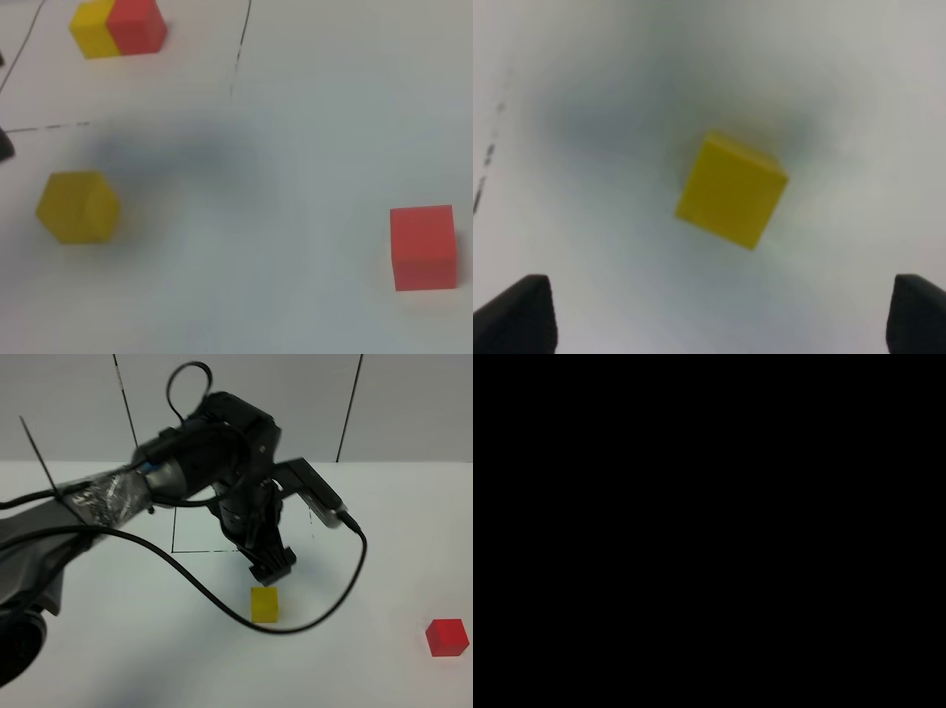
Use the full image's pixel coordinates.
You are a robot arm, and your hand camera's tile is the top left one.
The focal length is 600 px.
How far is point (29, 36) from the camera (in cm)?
59.6
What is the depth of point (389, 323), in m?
0.353
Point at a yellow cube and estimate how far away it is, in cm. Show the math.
Pixel: (79, 207)
Edges: (37, 207), (120, 207)
Size in the image = 120 - 37 = 83 px
Real size: about 5.4 cm
Depth = focal length * real size / size in the image = 600 * 5.4 / 83 = 39.0 cm
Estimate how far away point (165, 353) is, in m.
0.357
